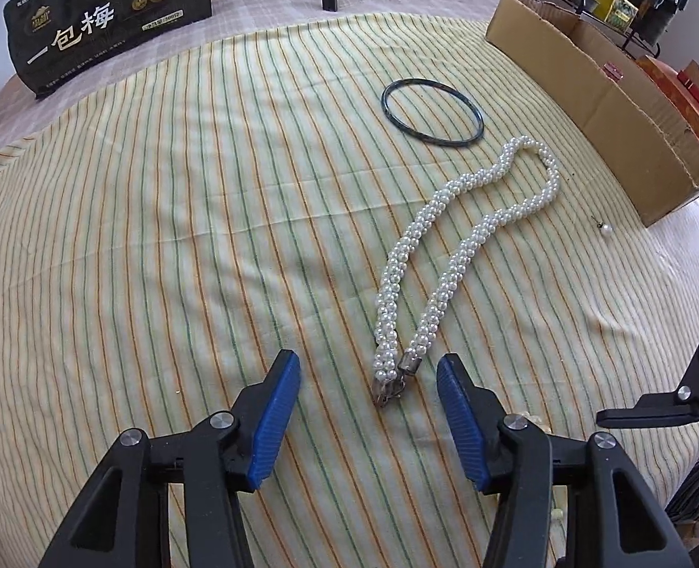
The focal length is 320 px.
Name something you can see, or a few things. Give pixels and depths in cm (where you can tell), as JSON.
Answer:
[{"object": "dark thin bangle", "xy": [431, 111]}, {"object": "single pearl pendant", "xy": [605, 228], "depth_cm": 15.7}, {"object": "cardboard box", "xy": [598, 104], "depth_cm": 16.5}, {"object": "white pearl necklace", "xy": [447, 240]}, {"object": "black snack bag", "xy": [109, 17]}, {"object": "striped yellow cloth", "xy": [155, 209], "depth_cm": 13.7}]

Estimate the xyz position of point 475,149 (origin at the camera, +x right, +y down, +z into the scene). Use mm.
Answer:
(75, -80, 170)

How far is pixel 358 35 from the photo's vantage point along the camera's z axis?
0.691ft

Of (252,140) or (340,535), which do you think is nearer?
(340,535)

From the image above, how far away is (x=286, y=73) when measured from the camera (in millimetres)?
182

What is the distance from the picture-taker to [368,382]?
0.398ft

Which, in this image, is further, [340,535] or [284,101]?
[284,101]

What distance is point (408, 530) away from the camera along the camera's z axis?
0.100 m

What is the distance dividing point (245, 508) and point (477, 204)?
0.580ft

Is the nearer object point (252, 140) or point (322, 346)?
point (322, 346)

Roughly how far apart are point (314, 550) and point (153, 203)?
174 millimetres

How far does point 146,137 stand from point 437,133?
178 millimetres

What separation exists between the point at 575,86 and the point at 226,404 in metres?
0.319

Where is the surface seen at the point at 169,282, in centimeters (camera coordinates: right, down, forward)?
(-7.9, 0.0, 12.5)

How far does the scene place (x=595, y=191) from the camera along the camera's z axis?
17.1 centimetres

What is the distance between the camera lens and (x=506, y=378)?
0.410ft

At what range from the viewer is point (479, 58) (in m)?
0.217

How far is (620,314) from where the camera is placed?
0.461 feet
